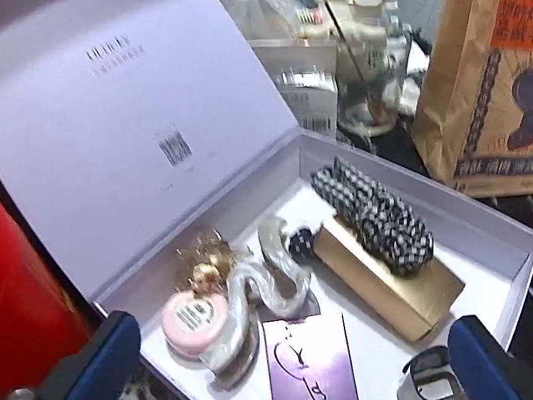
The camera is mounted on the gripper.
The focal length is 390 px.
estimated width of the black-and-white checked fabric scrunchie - 0.03 metres
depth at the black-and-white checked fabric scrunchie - 0.23 metres
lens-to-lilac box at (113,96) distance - 0.24 metres
